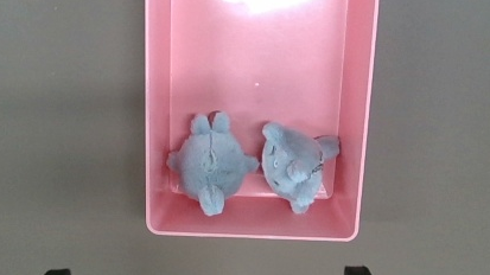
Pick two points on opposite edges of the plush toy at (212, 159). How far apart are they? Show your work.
Actual size ≈ 8.7 cm
Endpoints: (183, 188), (235, 138)
Size in the image = sqrt((235 - 183)^2 + (188 - 138)^2) = 72 px
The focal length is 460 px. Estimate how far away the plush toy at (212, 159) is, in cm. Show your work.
Depth = focal length * actual size / size in the image = 460 * 8.7 / 72 = 55.6 cm
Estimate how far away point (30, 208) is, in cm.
62.5
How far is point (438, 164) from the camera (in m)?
0.60
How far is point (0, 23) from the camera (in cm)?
57.6
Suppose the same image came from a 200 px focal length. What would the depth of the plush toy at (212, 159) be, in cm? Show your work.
Depth = focal length * actual size / size in the image = 200 * 8.7 / 72 = 24.2 cm
